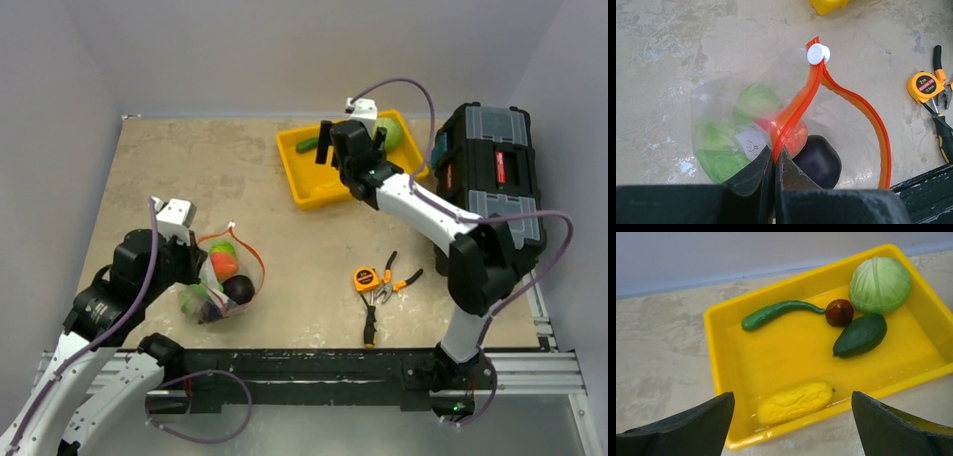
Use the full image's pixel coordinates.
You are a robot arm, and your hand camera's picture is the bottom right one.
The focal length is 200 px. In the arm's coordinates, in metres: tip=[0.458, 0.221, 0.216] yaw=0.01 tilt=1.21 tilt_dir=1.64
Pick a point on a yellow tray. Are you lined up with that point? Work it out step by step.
Yellow tray: at (716, 353)
Where the gripper would land, going straight down: (808, 420)
Offset right in the picture ~ -0.147 m
Offset up in the picture ~ 0.109 m
Picture right, in the arm's axes = (cos(yaw), sin(yaw)) = (cos(0.01), sin(0.01)) = (1.000, 0.010)
Picture up, in the arm's axes = (-sin(yaw), cos(yaw)) = (-0.010, 1.000)
Move = offset right * picture right + offset up * picture up = -0.147 * (1.000, 0.010) + 0.109 * (-0.010, 1.000) = (-0.148, 0.108) m
Target = tip + move = (0.458, 0.221) + (-0.148, 0.108) = (0.310, 0.329) m
Distance to move = sqrt((-0.148)**2 + 0.108**2) = 0.183 m
Lined up (within 0.02 m)? 0.183 >= 0.02, so no
